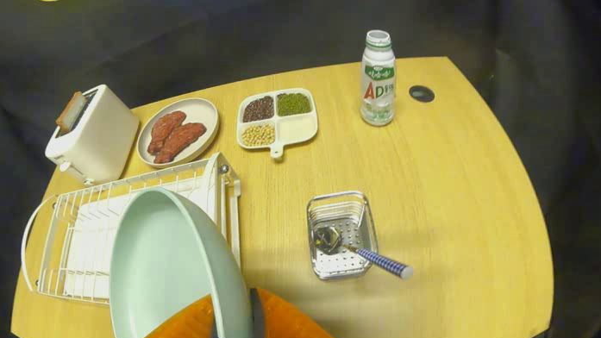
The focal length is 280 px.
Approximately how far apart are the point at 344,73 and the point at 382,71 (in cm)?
24.6

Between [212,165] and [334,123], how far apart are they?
25.7 centimetres

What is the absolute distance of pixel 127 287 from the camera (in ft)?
0.636

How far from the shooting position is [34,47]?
457 mm

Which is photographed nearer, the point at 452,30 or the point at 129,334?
the point at 129,334

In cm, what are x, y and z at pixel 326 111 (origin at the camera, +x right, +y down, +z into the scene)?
(5.5, -13.1, 55.9)

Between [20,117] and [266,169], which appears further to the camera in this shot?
[20,117]

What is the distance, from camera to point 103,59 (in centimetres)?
59.0

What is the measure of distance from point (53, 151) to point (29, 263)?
392 mm

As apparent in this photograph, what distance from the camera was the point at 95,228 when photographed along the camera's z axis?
452 mm

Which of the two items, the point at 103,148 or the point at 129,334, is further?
the point at 103,148

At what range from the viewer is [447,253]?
348 mm

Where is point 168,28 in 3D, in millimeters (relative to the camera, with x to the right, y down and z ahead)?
(-309, -420, 577)

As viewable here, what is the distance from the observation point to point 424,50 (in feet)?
2.331

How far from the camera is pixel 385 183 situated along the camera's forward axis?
43.6cm

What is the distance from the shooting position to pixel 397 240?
0.375 m

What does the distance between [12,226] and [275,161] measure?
3.204ft

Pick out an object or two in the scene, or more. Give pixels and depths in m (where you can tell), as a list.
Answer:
- white drink bottle (378,78): 0.410 m
- pale green plate (165,266): 0.188 m
- white wire dish rack (78,232)
- small metal basket (347,230): 0.373 m
- white toaster (94,135): 0.465 m
